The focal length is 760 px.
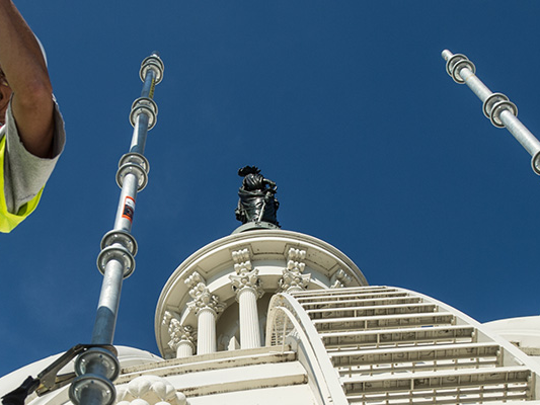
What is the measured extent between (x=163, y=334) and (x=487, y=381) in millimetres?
17874

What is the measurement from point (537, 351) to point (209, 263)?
39.5 feet

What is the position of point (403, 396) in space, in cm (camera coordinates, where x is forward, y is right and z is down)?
(838, 143, 209)

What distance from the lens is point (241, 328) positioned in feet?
68.0

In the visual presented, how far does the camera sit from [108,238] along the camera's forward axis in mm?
6042

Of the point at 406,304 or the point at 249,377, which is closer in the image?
the point at 249,377

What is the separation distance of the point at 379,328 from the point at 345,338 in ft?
3.92

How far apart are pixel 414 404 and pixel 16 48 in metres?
5.81

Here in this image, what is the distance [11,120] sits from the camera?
4235 mm

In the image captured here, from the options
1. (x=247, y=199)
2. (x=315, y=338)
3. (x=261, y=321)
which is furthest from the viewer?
(x=247, y=199)

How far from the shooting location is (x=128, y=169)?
7.57 meters

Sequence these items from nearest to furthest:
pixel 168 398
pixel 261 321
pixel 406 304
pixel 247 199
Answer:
1. pixel 168 398
2. pixel 406 304
3. pixel 261 321
4. pixel 247 199

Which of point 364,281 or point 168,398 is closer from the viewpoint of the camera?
point 168,398

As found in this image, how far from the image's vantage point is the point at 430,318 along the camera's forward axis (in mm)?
12354

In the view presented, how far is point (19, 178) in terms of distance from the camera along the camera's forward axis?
441 centimetres

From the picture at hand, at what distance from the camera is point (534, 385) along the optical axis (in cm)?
839

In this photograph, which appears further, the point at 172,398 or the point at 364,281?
the point at 364,281

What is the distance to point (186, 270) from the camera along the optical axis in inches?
941

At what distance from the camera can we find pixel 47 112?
428 cm

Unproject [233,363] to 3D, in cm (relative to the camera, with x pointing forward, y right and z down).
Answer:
(1331, -65, 283)

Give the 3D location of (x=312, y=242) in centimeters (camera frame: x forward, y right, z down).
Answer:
(2386, 130, 124)

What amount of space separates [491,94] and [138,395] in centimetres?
798

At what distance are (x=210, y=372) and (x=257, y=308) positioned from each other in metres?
10.3
